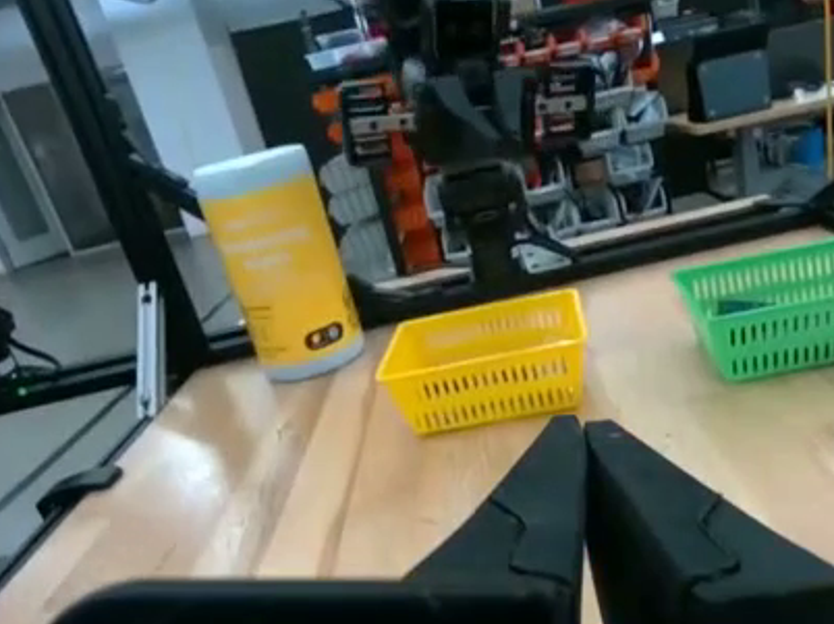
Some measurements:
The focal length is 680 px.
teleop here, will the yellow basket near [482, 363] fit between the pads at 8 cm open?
Nope
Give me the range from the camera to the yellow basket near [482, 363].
~468 mm
